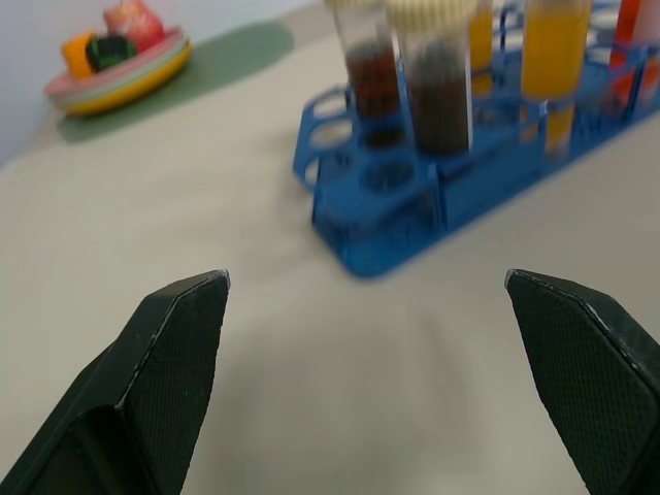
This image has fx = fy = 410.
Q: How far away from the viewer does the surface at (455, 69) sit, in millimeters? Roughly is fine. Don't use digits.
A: one hundred sixty-four millimetres
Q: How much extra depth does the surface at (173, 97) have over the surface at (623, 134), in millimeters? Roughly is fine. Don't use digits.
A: two hundred fifty-three millimetres
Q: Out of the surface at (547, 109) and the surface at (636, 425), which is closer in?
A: the surface at (636, 425)
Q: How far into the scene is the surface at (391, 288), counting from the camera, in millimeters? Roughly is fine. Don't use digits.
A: two hundred six millimetres
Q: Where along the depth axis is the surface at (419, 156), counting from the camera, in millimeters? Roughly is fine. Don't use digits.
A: two hundred millimetres
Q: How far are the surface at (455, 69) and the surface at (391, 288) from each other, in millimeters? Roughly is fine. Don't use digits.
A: one hundred four millimetres
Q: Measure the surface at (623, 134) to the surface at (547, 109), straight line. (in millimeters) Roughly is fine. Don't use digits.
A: seventy-eight millimetres
